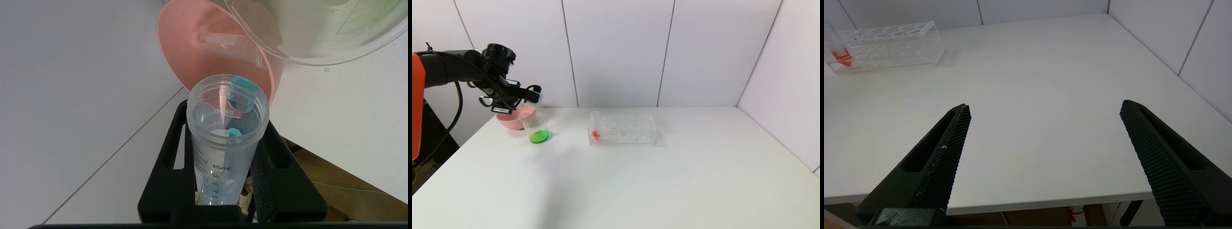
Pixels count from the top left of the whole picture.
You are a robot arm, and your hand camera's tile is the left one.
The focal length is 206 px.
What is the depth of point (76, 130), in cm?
28.8
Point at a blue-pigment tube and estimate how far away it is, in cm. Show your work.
Location: (224, 139)
Edge pixels: (191, 139), (260, 139)
Apparent span = 260 - 191 = 69 px
Real span ≈ 3.0 cm
Distance from the camera = focal length × real span / apparent span = 206 × 3.0 / 69 = 9.0 cm
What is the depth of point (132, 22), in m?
0.279
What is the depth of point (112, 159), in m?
0.377
